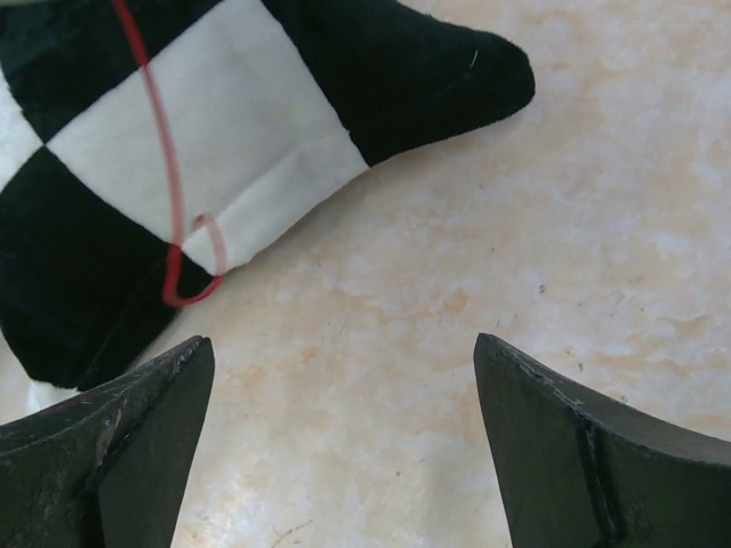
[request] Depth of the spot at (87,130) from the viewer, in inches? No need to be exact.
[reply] 11 in
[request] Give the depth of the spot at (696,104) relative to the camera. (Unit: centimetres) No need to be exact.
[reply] 36 cm
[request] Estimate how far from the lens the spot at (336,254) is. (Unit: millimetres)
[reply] 392 mm
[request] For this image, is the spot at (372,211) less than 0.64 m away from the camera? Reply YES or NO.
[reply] YES
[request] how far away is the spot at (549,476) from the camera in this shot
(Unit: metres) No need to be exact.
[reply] 0.09 m
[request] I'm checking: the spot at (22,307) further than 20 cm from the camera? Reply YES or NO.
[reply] YES
